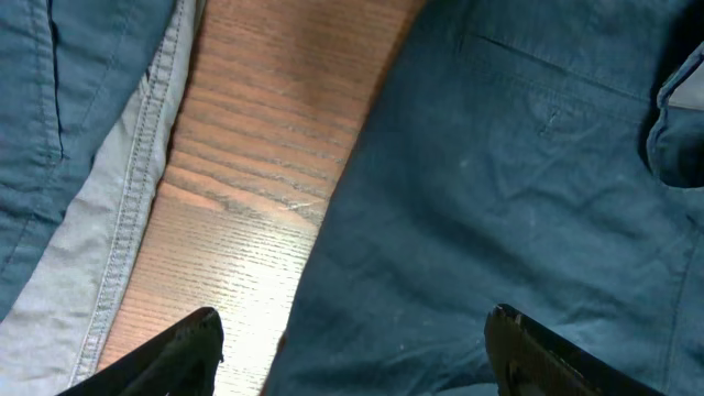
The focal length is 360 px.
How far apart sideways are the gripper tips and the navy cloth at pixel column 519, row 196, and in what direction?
0.108 meters to the right

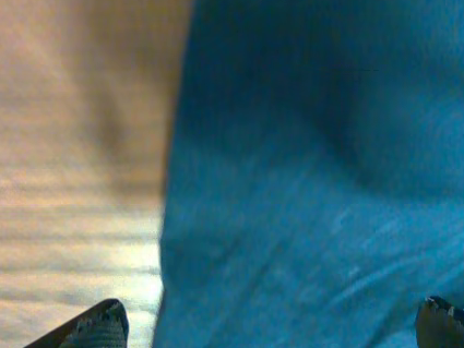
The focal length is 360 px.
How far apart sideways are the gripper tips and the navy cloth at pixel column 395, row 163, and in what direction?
0.050 meters to the right

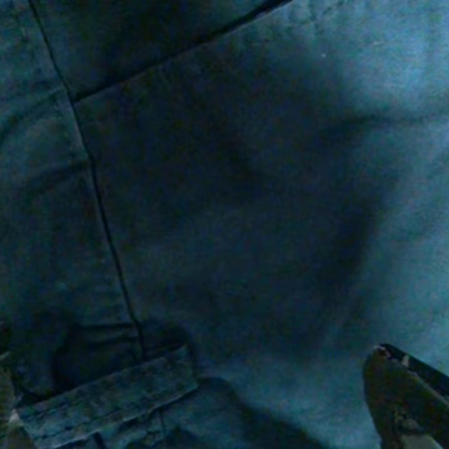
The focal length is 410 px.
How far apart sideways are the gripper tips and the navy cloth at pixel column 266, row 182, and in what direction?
0.024 meters to the right

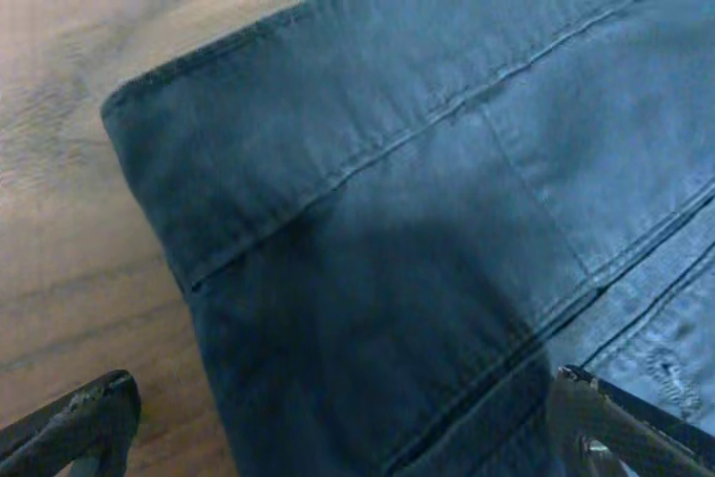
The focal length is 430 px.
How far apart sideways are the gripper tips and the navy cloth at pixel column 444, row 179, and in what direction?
0.029 meters to the right

